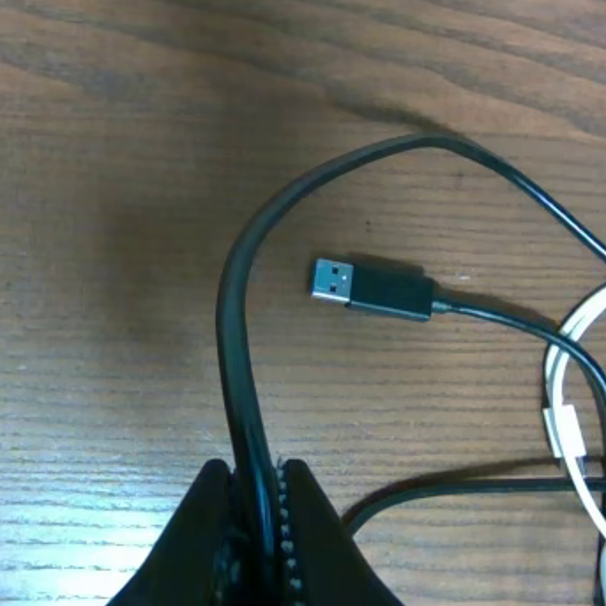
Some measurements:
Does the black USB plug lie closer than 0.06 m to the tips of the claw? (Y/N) N
